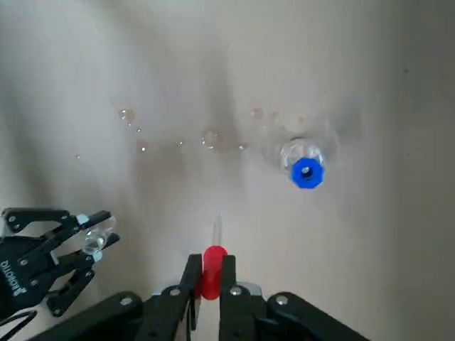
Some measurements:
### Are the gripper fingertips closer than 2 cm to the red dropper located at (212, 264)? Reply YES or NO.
YES

